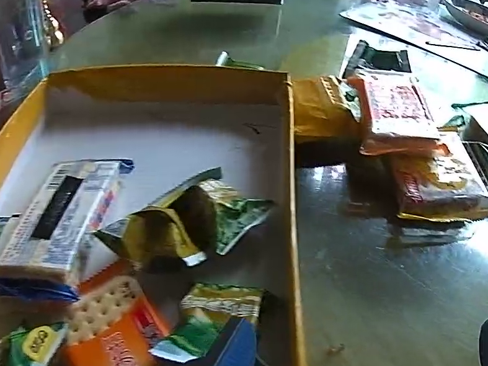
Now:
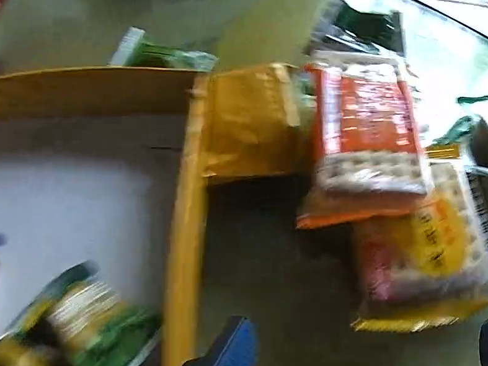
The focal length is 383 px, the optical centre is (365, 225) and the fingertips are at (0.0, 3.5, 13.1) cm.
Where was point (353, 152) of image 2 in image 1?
[391, 118]
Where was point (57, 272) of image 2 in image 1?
[188, 177]
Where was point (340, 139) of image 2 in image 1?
[381, 111]
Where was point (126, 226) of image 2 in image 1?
[232, 165]
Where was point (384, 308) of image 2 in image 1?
[416, 208]
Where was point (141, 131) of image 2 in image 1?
[236, 114]
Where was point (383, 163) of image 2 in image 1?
[410, 124]
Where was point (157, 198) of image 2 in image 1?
[255, 151]
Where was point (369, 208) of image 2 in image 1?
[403, 146]
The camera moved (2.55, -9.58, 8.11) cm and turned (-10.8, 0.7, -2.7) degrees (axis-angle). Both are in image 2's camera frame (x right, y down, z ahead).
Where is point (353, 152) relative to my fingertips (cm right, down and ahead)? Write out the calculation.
In image 1: (391, 118)
Lens distortion: small
Without the rotation = (391, 118) rotated by (10.8, -0.7, 2.7) degrees = (395, 36)
Disparity in y = 36 − 152 = -116 px
Pixels from centre = 36 − 225 = -189 px
Depth = (focal length × move down − pixels from centre × move ahead) ÷ disparity = (383 × (-9.58) − (-189) × 8.11) ÷ (-116) = (-3669.14 − (-1532.79)) ÷ (-116) = -2136.35 ÷ (-116) = 18.4 cm
Right of the camera = (x − centre x) × depth ÷ focal length = (353 − 365) × 18.4 ÷ 383 = -0.6 cm
Down from the camera = (y − centre y) × depth ÷ focal length = (152 − 225) × 18.4 ÷ 383 = -3.5 cm
From the fingertips = (right, down, depth) − fingertips = (-0.6, -3.5, 18.4) − (0.0, 3.5, 13.1) = (-0.6, -7.0, 5.3) cm
Between the fingers? no
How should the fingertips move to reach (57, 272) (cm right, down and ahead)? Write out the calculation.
In image 1: (188, 177)
Lens distortion: too large to triangulate
Depth by eye ≈ 14.1 cm
Right of the camera ≈ -15.1 cm
Down from the camera ≈ 2.3 cm
From the fingertips = (right, down, depth) − fingertips = (-15.1, 2.3, 14.1) − (0.0, 3.5, 13.1) = (-15.1, -1.2, 1.0) cm
Between the fingers? no
